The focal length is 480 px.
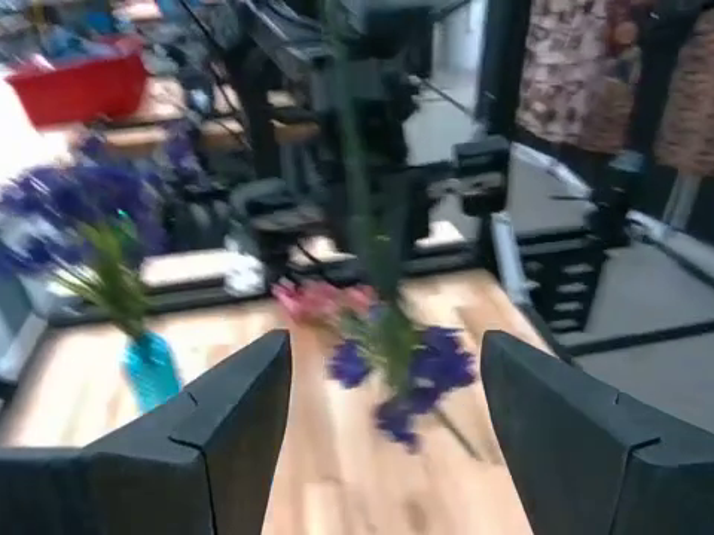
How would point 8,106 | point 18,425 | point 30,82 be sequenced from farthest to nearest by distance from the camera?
point 8,106, point 30,82, point 18,425

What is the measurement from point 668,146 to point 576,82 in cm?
76.6

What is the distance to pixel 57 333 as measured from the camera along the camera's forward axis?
74.3cm

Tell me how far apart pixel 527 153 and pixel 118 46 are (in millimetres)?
2885

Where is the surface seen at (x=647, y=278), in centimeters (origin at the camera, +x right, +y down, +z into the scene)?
(146.9, 5.7, 244.6)

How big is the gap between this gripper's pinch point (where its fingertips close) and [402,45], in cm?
29.1

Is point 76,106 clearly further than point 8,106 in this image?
No

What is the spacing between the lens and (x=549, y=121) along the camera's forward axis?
3362 millimetres

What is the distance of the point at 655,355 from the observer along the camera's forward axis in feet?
6.577

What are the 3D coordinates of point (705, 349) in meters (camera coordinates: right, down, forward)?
(1.463, 0.347, 2.026)

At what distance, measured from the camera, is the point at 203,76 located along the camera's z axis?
1508mm

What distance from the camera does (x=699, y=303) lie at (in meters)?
2.271

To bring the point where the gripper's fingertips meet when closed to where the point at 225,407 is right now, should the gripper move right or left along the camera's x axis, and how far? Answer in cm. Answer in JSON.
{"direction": "left", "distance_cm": 2.7}

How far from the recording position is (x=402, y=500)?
0.500 m

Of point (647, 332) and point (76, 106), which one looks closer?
point (76, 106)

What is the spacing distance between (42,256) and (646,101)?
294.6cm

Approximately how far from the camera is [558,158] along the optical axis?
332.9 cm

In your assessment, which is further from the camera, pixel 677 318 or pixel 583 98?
pixel 583 98

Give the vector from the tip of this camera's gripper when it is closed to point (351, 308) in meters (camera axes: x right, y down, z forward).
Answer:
(-0.016, 0.042, 0.620)

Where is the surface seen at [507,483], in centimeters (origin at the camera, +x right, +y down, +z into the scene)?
(16.0, 23.0, 51.0)

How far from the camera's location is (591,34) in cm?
282.5

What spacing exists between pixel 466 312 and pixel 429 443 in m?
0.254

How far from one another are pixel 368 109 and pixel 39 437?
572mm

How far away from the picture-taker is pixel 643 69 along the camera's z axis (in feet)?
8.316

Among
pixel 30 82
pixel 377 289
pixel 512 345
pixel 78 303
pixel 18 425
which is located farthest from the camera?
pixel 30 82

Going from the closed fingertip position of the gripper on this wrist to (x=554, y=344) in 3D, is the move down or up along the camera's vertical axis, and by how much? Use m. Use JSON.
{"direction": "down", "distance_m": 0.089}

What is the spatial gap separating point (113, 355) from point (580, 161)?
3113mm
